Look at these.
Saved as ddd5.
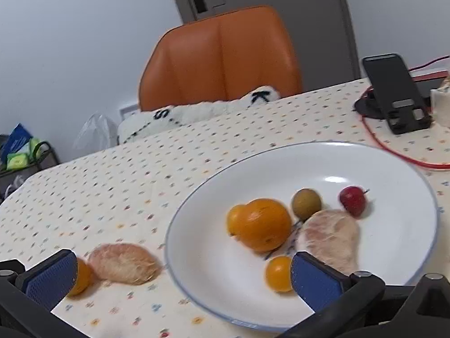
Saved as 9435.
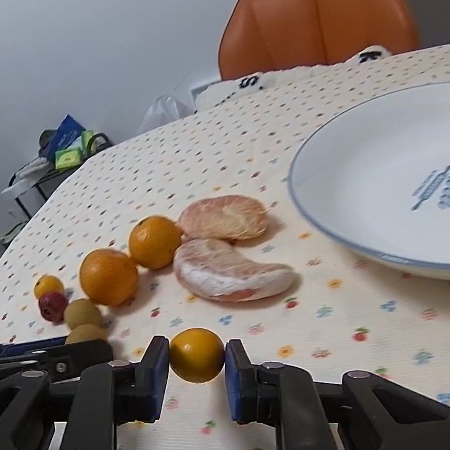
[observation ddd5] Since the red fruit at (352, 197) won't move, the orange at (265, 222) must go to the right in the image to meet it.
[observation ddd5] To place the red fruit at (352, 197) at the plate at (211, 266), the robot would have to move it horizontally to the left in the image.
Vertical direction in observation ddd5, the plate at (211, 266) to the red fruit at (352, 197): up.
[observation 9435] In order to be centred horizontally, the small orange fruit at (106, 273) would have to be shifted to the right.
